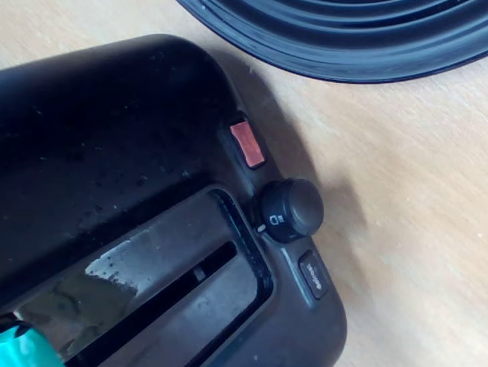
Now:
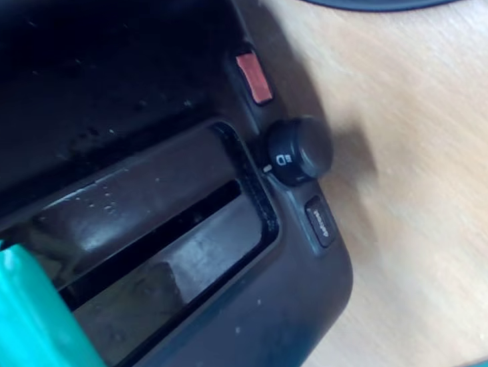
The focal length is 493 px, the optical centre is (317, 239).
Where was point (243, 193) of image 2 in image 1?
[239, 253]
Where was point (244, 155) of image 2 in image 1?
[238, 218]
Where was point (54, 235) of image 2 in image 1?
[64, 305]
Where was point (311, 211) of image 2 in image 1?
[304, 266]
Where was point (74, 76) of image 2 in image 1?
[82, 158]
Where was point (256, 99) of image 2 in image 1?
[249, 164]
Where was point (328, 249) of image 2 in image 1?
[321, 301]
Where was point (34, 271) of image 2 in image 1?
[46, 352]
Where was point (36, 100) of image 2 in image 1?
[47, 183]
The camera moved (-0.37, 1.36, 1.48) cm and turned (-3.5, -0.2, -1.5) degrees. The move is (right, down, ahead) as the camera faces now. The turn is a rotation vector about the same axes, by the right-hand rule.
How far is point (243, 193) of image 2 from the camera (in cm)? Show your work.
Same point in image 1: (239, 253)
Lens distortion: small
With the camera's turn undone = (239, 253) rotated by (3.5, 0.2, 1.5) degrees = (241, 221)
Disparity in y = 221 - 193 = 28 px
Pixels from centre = 221 - 239 = -18 px
Depth = (focal length · move down - pixels from centre · move ahead) / disparity = (493 · 1.36 - (-18) · 1.48) / 28 = (670.48 - (-26.64)) / 28 = 697.12 / 28 = 24.9 cm
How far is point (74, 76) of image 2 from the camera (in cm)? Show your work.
Same point in image 1: (82, 158)
Lens distortion: small
With the camera's turn undone = (82, 158) rotated by (3.5, 0.2, 1.5) degrees = (84, 121)
Disparity in y = 121 - 76 = 45 px
Pixels from centre = 121 - 239 = -118 px
Depth = (focal length · move down - pixels from centre · move ahead) / disparity = (493 · 1.36 - (-118) · 1.48) / 45 = (670.48 - (-174.64)) / 45 = 845.12 / 45 = 18.8 cm
